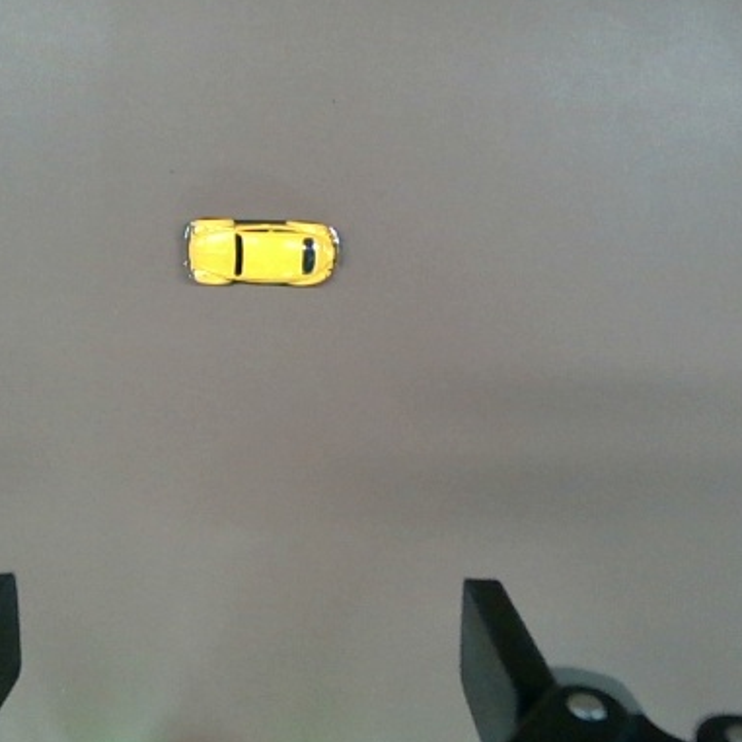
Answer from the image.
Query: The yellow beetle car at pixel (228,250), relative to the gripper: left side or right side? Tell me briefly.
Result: Left, judging by the image.
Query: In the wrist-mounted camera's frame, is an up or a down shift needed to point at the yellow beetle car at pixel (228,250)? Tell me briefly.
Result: Up, in its own frame.
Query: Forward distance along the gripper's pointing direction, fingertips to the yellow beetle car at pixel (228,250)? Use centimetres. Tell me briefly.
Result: 39.0 centimetres in the pointing direction.
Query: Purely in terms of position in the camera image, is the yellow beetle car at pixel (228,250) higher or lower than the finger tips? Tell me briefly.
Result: The yellow beetle car at pixel (228,250) is higher in the camera image.
